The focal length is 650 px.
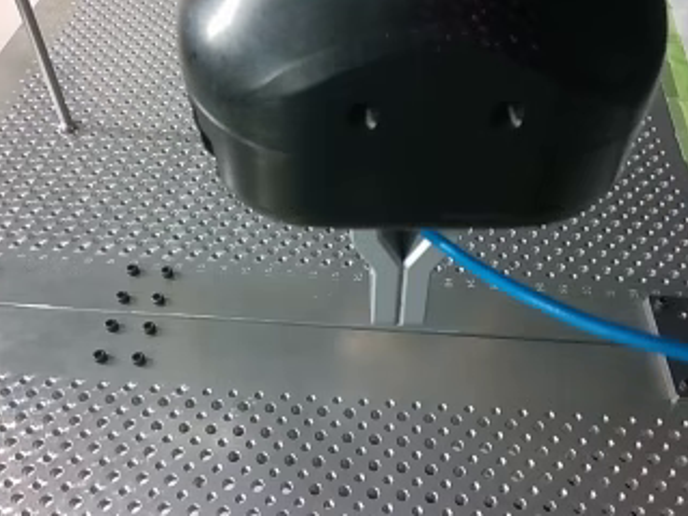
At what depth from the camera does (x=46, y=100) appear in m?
0.74

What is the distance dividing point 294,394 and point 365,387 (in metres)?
0.06

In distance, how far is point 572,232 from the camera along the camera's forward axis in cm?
61.8

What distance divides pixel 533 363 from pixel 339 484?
18.4 cm

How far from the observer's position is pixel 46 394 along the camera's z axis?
19.49 inches

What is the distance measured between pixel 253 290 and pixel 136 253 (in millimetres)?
116

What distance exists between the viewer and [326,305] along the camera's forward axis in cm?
55.6

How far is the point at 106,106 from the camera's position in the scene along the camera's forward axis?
0.74m

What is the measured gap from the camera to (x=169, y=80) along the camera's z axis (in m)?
0.77

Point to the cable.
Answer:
(574,320)

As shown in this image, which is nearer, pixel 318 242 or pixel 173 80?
pixel 318 242

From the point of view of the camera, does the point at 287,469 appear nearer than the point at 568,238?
Yes

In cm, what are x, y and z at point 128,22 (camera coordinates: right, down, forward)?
(-27.7, -30.2, 85.8)

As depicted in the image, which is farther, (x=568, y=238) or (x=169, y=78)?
(x=169, y=78)

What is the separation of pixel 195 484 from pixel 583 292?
35.6cm

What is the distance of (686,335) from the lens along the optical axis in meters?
0.54

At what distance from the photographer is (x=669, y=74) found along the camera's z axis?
0.80m

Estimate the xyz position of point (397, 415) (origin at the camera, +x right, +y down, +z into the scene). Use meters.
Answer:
(0.040, 0.118, 0.487)
